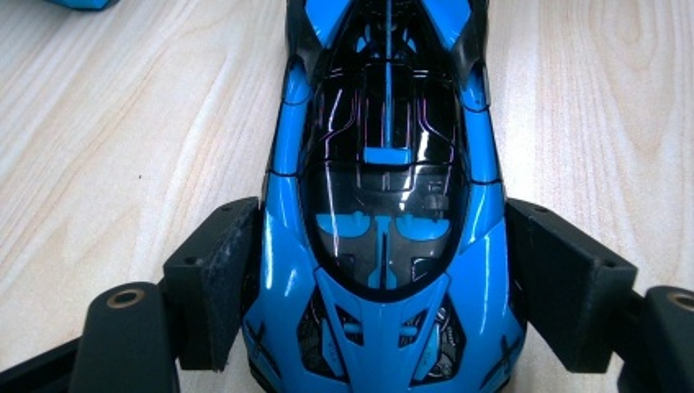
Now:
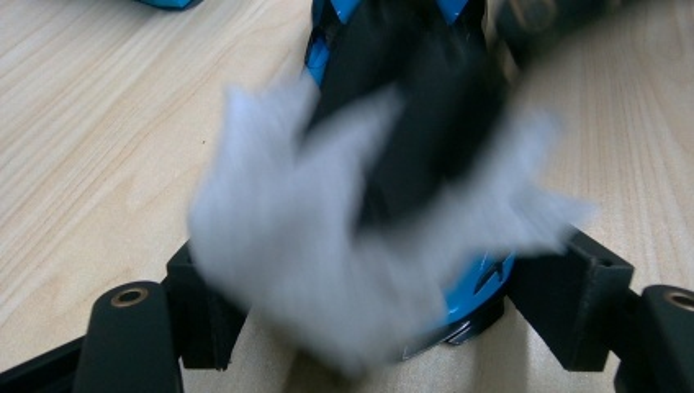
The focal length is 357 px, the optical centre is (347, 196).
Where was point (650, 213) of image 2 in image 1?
[600, 223]
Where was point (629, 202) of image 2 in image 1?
[581, 212]
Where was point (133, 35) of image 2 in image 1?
[46, 45]
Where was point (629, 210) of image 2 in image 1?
[580, 221]
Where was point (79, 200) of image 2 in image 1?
[9, 256]
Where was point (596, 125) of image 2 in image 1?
[551, 126]
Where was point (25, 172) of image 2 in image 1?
out of view
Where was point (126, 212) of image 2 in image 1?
[64, 265]
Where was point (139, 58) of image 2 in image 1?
[58, 75]
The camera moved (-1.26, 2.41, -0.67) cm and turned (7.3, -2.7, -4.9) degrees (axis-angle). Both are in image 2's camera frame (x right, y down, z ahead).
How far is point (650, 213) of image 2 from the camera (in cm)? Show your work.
In image 1: (600, 223)
Lens distortion: small
Without the rotation = (600, 223) rotated by (-7.3, 2.7, 4.9) degrees = (627, 295)
Disparity in y = 295 − 213 = 82 px
Pixels from centre = 295 − 196 = 99 px
Depth = (focal length × move down − pixels from centre × move ahead) / disparity = (357 × 2.41 − 99 × (-0.67)) / 82 = (860.37 − (-66.33)) / 82 = 926.7 / 82 = 11.3 cm
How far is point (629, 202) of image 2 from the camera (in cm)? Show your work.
In image 1: (581, 212)
Lens distortion: small
Without the rotation = (581, 212) rotated by (-7.3, 2.7, 4.9) degrees = (606, 281)
Disparity in y = 281 − 202 = 79 px
Pixels from centre = 281 − 196 = 85 px
Depth = (focal length × move down − pixels from centre × move ahead) / disparity = (357 × 2.41 − 85 × (-0.67)) / 79 = (860.37 − (-56.95)) / 79 = 917.32 / 79 = 11.6 cm
